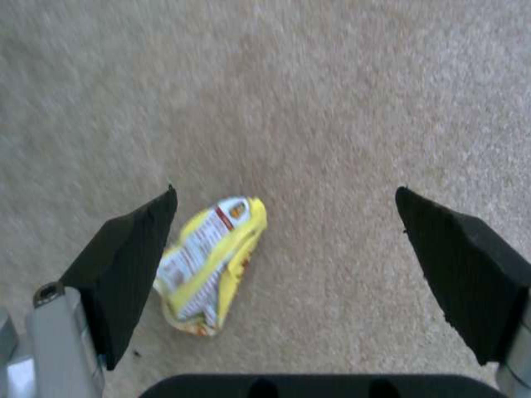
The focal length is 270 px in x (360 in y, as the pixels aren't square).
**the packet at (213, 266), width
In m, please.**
0.058 m

